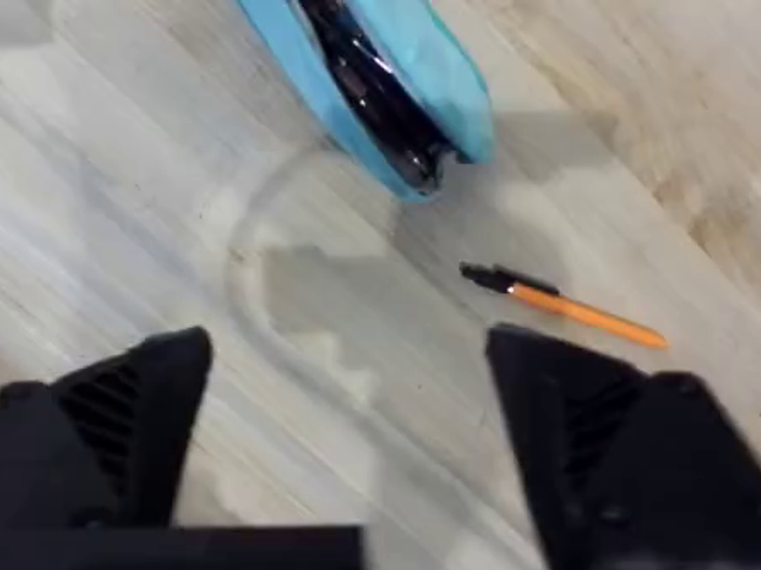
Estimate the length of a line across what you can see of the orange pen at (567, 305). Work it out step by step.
Actual span ≈ 14.6 cm
Edges: (461, 265), (666, 342)
Apparent span = sqrt((666 - 461)^2 + (342 - 265)^2) = 219 px
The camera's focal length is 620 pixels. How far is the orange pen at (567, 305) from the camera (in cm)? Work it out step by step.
Distance from the camera = focal length * actual span / apparent span = 620 * 14.6 / 219 = 41.3 cm
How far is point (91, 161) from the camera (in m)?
0.397
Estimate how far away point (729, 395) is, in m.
0.427
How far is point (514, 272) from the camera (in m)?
0.408
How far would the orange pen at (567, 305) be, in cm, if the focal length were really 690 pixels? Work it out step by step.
Distance from the camera = focal length * actual span / apparent span = 690 * 14.6 / 219 = 46.0 cm
